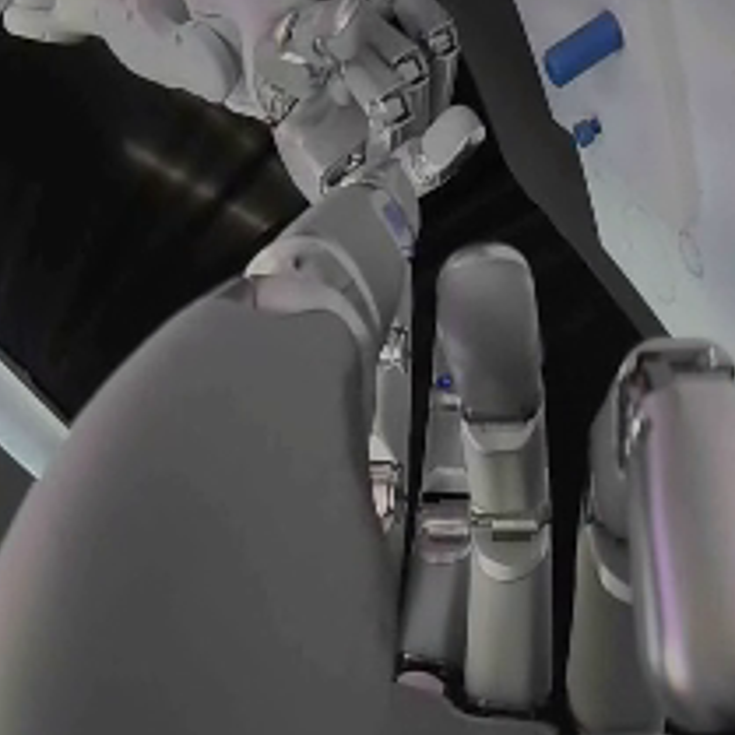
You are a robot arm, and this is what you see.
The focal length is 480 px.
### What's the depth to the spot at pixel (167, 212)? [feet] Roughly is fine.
4

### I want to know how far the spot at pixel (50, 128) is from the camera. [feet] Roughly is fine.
3

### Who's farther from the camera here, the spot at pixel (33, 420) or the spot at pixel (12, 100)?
spot at pixel (33, 420)

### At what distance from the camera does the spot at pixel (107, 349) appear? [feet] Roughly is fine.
5

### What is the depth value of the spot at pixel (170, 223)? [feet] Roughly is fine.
4

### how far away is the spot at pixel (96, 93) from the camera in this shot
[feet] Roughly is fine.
3

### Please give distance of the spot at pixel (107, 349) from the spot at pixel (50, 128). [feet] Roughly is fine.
2

